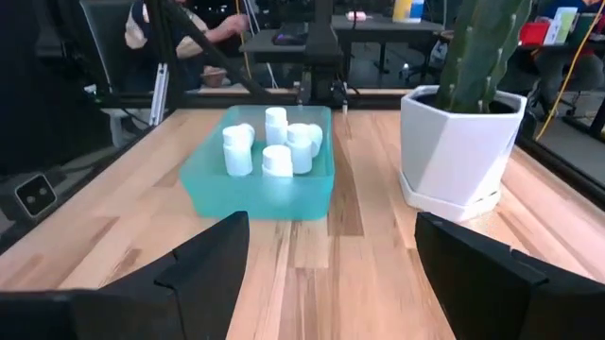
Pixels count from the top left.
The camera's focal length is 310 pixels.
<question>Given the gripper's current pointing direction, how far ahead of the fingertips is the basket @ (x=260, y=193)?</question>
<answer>23.4 cm</answer>
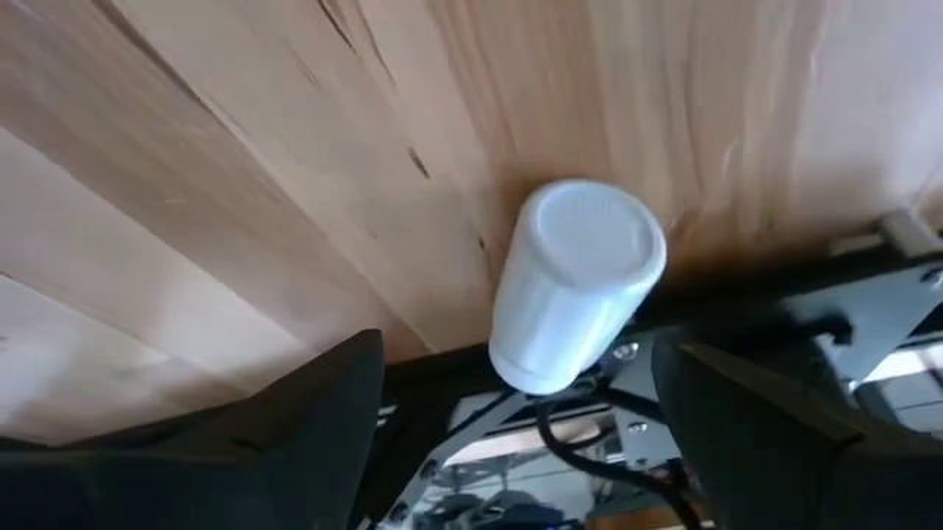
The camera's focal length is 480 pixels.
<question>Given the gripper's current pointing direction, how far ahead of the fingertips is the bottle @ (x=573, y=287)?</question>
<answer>1.8 cm</answer>
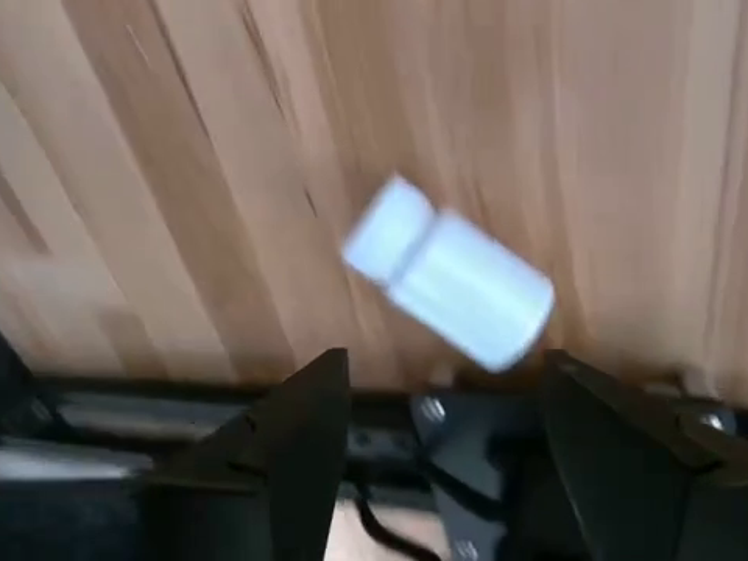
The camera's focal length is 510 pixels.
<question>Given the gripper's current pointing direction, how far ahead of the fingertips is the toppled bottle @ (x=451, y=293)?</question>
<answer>6.2 cm</answer>
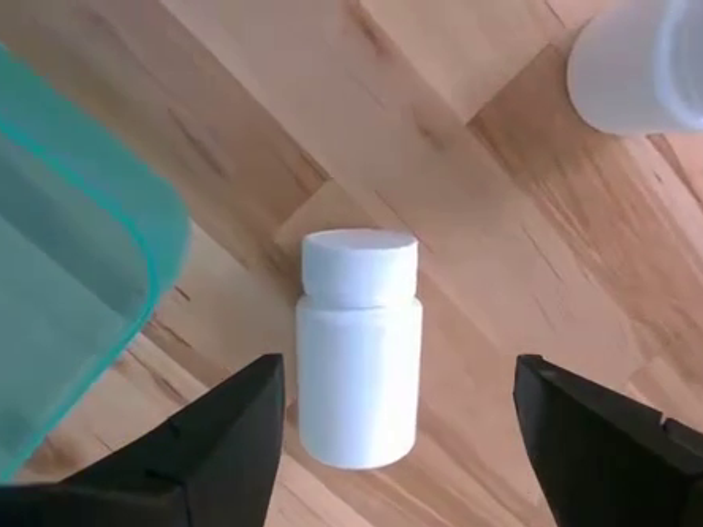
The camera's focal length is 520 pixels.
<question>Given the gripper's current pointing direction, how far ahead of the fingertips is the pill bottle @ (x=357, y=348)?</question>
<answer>4.0 cm</answer>
